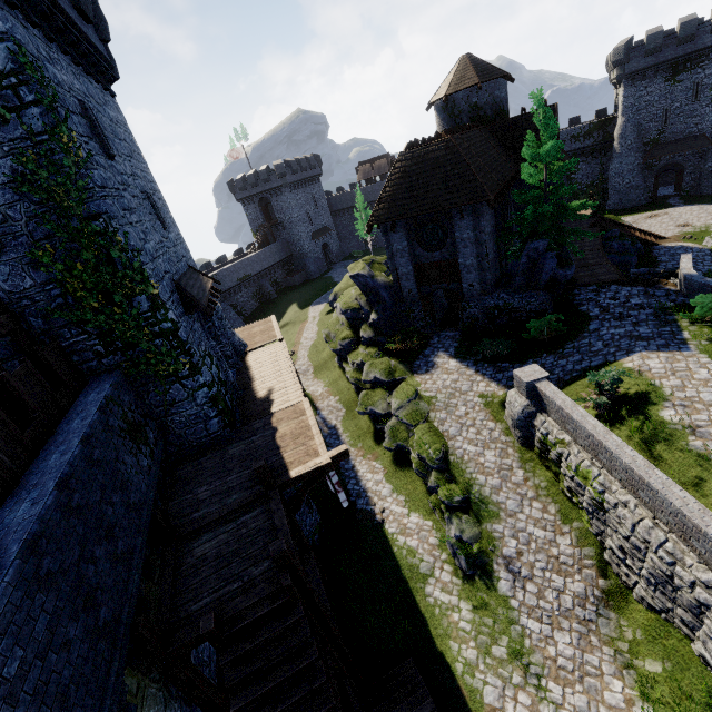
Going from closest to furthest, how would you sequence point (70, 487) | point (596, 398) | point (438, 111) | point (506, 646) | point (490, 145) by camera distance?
point (70, 487) → point (506, 646) → point (596, 398) → point (490, 145) → point (438, 111)

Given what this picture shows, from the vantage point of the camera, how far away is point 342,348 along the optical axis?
2489cm

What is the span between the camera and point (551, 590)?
11.3 m

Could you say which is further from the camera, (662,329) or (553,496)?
(662,329)

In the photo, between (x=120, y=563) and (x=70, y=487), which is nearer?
(x=70, y=487)

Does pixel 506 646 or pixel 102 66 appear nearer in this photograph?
pixel 506 646

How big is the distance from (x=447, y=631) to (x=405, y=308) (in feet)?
55.1

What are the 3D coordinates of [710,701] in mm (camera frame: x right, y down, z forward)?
(7912, 7713, 7949)

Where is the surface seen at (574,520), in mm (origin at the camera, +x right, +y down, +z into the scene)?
(7517, 5643, 12242)

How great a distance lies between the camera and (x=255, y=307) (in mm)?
52406

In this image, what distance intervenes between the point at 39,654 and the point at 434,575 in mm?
11515

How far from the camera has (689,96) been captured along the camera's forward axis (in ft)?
125

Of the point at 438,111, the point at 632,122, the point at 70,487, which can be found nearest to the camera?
the point at 70,487

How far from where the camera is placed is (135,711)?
6391 mm

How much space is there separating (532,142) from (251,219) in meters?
49.2

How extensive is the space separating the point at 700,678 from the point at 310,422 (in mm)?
11916

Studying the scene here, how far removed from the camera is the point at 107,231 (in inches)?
398

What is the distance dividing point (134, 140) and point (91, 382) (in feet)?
40.5

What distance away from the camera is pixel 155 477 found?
423 inches

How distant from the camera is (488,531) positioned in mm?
13031

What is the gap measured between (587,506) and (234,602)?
428 inches

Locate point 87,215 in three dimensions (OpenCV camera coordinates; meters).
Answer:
(-7.45, -3.90, 9.88)

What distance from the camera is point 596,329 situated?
16.3 m
